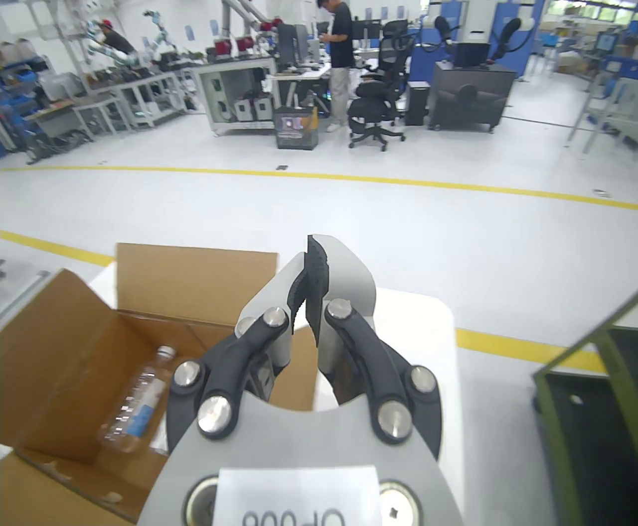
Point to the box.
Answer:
(194, 278)

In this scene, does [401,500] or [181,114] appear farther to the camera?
[181,114]

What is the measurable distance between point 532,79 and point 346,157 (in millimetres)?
5520

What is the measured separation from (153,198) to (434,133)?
331.6cm

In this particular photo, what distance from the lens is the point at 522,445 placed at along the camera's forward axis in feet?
2.53

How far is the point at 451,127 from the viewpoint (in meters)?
3.03

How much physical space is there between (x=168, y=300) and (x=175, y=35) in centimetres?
662.4

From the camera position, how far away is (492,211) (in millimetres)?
1736

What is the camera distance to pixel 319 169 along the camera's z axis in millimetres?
2440

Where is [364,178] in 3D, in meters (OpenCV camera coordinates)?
(0.516, -0.728, 2.244)

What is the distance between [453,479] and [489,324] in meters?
1.03

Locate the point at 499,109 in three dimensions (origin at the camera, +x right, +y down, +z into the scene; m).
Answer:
(2.265, -1.735, 2.642)

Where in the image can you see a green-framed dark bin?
(587, 399)

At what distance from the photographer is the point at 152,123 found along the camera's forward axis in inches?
163.28

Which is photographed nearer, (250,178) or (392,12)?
(250,178)

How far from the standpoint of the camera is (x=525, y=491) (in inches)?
26.67

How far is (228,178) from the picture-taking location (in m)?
2.46

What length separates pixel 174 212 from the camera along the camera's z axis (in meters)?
2.10

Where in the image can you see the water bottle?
(134,414)

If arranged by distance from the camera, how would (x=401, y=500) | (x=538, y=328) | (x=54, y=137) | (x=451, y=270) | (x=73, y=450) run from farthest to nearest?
(x=54, y=137)
(x=451, y=270)
(x=538, y=328)
(x=73, y=450)
(x=401, y=500)
